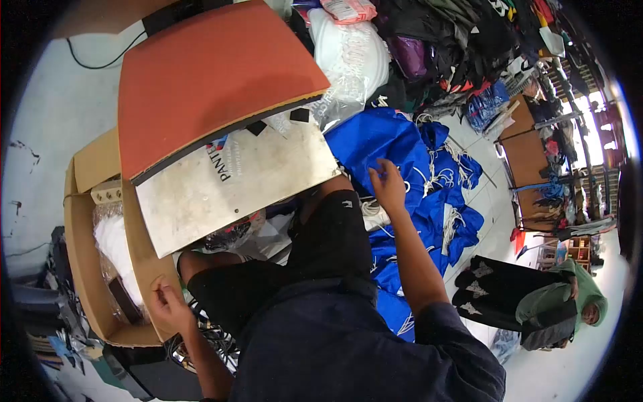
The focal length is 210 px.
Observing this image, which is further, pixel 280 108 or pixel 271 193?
pixel 271 193

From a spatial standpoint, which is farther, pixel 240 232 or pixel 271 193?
pixel 240 232

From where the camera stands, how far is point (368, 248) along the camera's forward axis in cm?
53.7

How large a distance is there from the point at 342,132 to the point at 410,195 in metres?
0.303

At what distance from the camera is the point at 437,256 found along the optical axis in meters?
1.226

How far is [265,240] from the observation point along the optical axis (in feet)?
3.400

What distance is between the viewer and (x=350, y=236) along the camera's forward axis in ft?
1.709

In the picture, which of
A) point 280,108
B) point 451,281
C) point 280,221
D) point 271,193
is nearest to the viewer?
point 280,108

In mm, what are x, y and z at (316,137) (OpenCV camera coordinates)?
(-7, -167, 454)

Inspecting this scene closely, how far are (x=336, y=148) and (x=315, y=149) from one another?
7.40 inches

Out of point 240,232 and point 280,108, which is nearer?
point 280,108

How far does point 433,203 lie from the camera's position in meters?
1.111

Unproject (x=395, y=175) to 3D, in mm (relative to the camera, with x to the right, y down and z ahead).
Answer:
(183, -85, 471)

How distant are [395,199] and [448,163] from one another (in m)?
1.085

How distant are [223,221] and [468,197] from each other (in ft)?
5.920

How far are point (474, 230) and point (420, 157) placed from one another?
1249mm

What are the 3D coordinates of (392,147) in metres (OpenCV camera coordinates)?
(0.241, -0.209, 0.631)

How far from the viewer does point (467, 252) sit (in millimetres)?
1375

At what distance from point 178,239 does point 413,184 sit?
69.0 centimetres

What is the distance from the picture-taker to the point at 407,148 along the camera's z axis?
2.067ft

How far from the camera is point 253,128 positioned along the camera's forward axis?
417 mm

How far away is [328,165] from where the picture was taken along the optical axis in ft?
1.496

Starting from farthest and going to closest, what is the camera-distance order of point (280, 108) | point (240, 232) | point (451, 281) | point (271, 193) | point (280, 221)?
point (451, 281) > point (280, 221) > point (240, 232) > point (271, 193) > point (280, 108)
